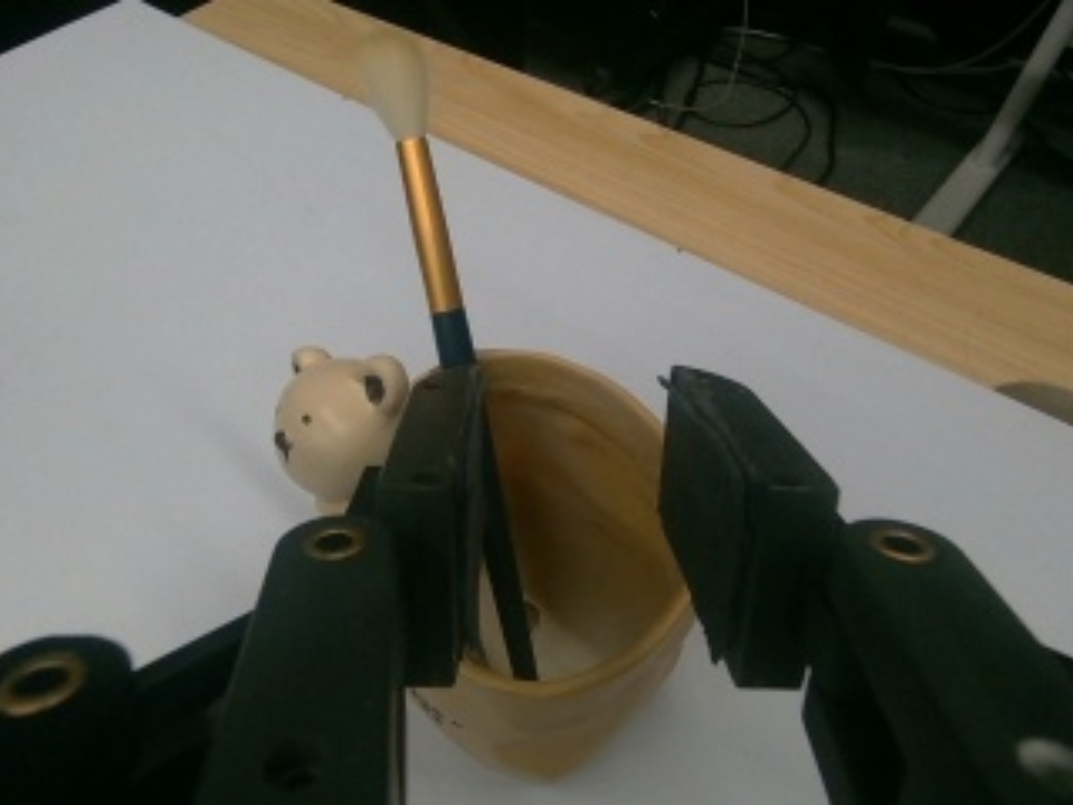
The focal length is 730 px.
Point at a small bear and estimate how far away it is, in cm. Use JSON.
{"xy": [343, 394], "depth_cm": 12.7}
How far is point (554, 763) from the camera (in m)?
0.161
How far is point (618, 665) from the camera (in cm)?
12.1
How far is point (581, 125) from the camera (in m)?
0.388
